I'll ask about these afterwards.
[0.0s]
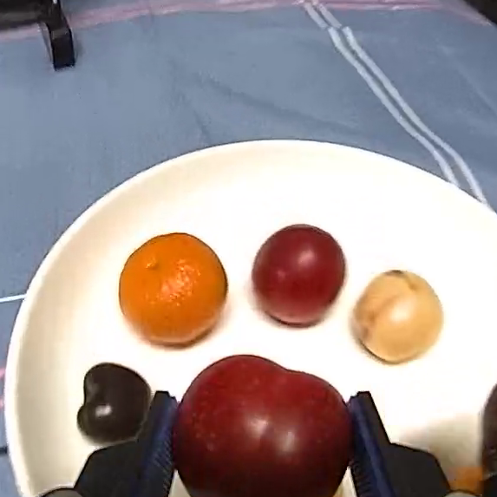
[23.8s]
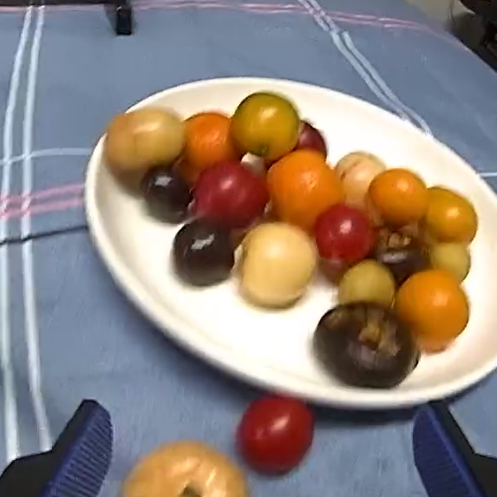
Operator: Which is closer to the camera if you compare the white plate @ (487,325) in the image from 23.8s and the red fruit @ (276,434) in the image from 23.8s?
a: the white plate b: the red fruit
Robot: b
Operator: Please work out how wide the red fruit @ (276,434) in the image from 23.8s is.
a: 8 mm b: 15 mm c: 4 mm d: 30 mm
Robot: d
